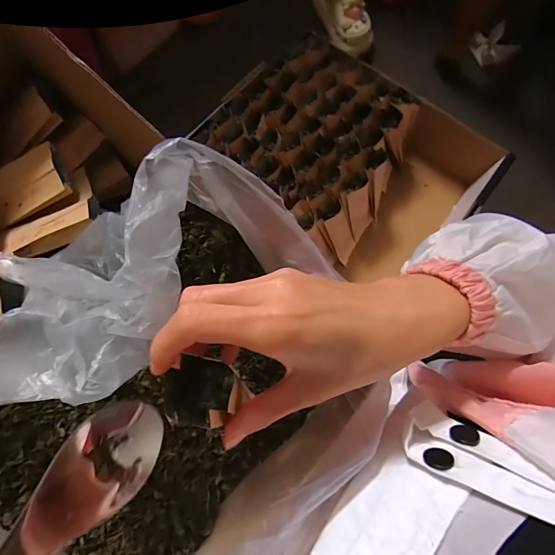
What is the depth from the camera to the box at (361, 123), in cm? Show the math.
Edge pixels: (261, 63), (445, 225)
Actual span across the view ≈ 38.3 cm
Apparent span = √((445 - 261)² + (225 - 63)²) = 245 px
Focal length ≈ 370 px
Depth = focal length · actual span / apparent span = 370 · 38.3 / 245 = 57.8 cm
